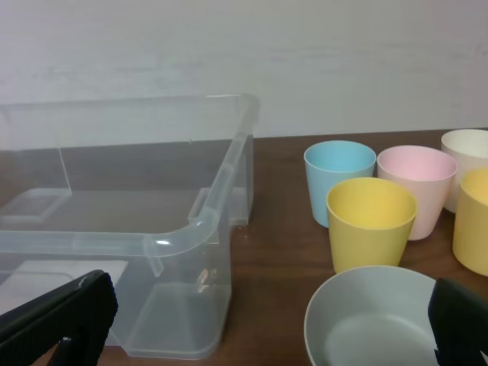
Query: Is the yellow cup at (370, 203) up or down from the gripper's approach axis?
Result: To aim directly at the yellow cup at (370, 203), the end effector must shift, in its own frame, down.
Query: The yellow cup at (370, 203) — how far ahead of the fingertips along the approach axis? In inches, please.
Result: 8.1 in forward.
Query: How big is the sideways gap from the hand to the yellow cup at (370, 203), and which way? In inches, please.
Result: 3.8 in to the right to line up with the yellow cup at (370, 203).
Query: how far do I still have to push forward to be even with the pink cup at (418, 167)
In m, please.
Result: 0.261 m or so.
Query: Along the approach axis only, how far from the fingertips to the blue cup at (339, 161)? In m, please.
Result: 0.287 m more.
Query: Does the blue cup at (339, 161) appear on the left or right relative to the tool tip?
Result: I'm going with right.
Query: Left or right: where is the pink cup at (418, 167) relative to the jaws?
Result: Pretty sure it's right.
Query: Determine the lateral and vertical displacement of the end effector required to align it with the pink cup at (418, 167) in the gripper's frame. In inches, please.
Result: The in-plane displacement from the gripper axis to the pink cup at (418, 167) amounts to 6.4 in to the right and 2.5 in down.
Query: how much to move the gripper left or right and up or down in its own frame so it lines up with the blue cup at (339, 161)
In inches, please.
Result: The alignment correction needed for the blue cup at (339, 161) in the tool frame is 3.2 in to the right and 2.6 in down.
